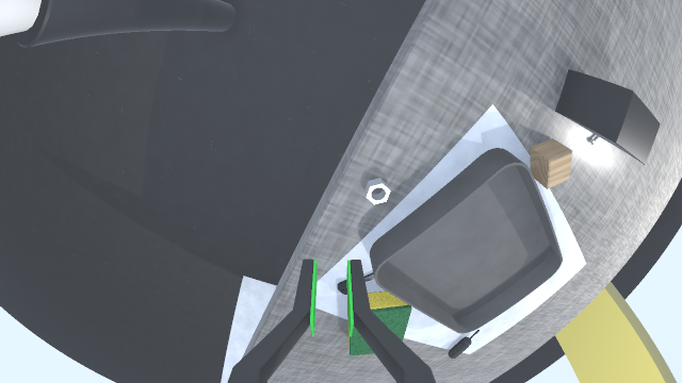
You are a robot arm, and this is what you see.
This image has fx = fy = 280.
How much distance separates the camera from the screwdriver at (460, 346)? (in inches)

16.2 inches.

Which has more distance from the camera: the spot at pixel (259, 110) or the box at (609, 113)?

The spot at pixel (259, 110).

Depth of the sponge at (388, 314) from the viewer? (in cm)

29.7 centimeters.

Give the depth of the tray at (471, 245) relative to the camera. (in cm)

29.0 centimeters.

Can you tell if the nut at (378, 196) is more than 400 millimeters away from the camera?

No.

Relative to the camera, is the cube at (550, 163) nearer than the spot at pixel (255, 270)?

Yes.

